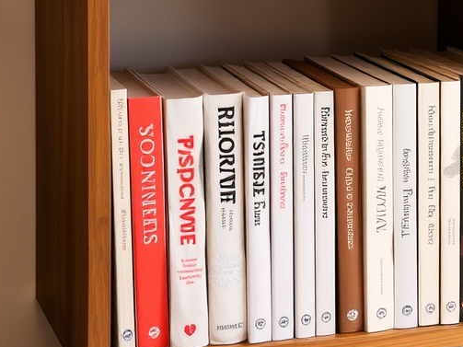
Q1. What depth does the camera see the two-tier bookshelf at?
A1. 1.54 meters

Q2. Say how far the cream colored book at (375, 194) is from the two-tier bookshelf at (88, 97).
A2. 0.26 meters

Q3. camera to the cream colored book at (375, 194) distance pls
A3. 1.62 meters

